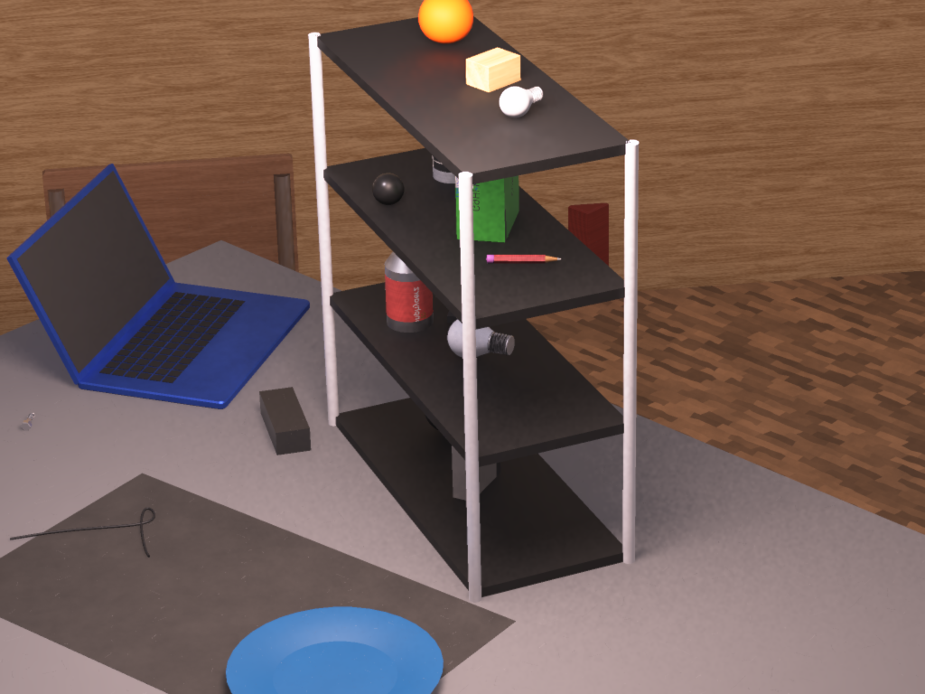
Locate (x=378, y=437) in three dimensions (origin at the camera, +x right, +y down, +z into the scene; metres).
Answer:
(-0.111, 0.120, 3.588)

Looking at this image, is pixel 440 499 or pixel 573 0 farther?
pixel 573 0

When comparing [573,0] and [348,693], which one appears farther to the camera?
[573,0]

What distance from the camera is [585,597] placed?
3257 mm

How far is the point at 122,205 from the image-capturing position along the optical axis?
3.96 meters

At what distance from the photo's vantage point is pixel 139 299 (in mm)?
3930

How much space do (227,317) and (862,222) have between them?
2422 millimetres

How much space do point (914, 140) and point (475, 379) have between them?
9.846 feet

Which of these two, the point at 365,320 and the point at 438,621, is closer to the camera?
the point at 438,621

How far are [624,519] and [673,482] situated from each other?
0.21 m

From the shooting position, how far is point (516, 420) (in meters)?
3.25

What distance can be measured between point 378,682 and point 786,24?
2966 mm

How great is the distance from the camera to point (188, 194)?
458.0 cm

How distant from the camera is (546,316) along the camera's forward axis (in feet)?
19.36

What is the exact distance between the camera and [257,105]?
18.690 ft

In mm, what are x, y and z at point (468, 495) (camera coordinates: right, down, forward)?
(7, 175, 3186)

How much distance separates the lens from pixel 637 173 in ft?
10.12
